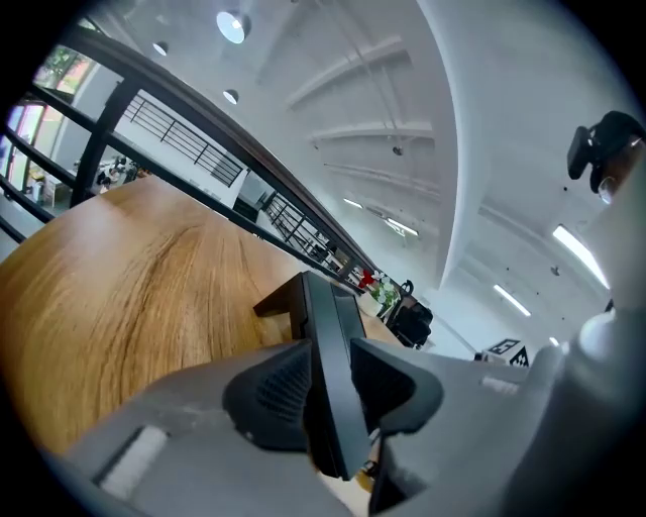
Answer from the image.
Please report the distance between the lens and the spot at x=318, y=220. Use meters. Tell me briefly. 0.67m from the camera.
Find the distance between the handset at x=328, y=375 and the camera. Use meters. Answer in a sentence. Its depth is about 0.11m.
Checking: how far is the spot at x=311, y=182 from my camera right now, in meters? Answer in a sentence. The spot at x=311, y=182 sits about 5.41m away.
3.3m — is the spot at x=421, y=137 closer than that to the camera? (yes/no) Yes
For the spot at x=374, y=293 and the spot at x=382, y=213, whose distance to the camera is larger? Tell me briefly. The spot at x=382, y=213, I'd say.
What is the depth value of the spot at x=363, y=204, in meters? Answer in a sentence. Its depth is about 5.02m.
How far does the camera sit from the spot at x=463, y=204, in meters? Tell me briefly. Depth: 1.53m.
